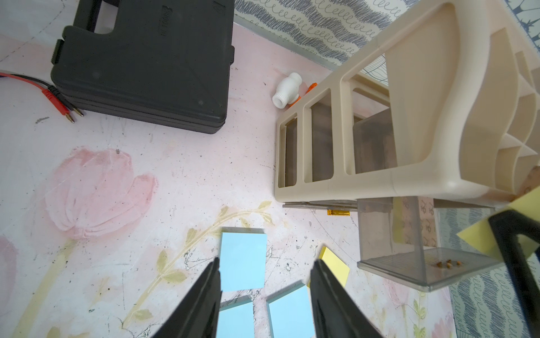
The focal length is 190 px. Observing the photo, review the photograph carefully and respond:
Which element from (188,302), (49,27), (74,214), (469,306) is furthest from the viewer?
(469,306)

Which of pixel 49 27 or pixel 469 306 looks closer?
pixel 49 27

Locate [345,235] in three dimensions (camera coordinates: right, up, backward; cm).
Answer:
(17.4, -14.6, -41.6)

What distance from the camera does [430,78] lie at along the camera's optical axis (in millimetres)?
146

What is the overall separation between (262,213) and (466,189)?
0.258 meters

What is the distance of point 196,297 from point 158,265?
0.233m

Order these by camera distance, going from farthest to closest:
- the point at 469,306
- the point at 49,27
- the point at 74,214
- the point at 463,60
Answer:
the point at 469,306 > the point at 49,27 > the point at 74,214 > the point at 463,60

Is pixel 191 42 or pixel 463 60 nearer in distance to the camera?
pixel 463 60

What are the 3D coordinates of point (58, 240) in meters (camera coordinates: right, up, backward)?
(-0.238, -0.082, -0.216)

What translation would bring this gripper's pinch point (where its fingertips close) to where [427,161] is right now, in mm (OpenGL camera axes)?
(116, 52, -42)

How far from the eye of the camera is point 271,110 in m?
0.387

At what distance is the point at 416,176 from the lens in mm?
140

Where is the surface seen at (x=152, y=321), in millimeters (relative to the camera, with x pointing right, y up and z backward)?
(-144, -187, -240)

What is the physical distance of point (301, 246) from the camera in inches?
14.18

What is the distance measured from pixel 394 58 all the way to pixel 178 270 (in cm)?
34.3

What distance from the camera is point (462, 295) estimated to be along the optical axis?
1.952 ft

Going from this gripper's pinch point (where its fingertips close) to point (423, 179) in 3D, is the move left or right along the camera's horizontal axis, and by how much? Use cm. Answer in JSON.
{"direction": "right", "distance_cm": 11.4}

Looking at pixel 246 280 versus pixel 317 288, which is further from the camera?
pixel 246 280

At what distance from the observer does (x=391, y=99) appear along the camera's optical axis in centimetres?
17.1

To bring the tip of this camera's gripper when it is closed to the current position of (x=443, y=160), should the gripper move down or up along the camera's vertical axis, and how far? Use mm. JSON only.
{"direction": "up", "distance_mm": 53}

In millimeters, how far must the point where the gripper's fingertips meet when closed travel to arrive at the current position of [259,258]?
233

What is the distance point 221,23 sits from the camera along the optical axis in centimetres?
29.2

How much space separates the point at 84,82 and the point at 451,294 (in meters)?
1.016

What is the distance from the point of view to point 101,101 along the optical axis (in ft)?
0.721

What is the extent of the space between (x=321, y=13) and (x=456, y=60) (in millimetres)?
351

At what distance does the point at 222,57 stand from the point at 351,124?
0.674 ft

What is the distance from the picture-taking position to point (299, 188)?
0.876ft
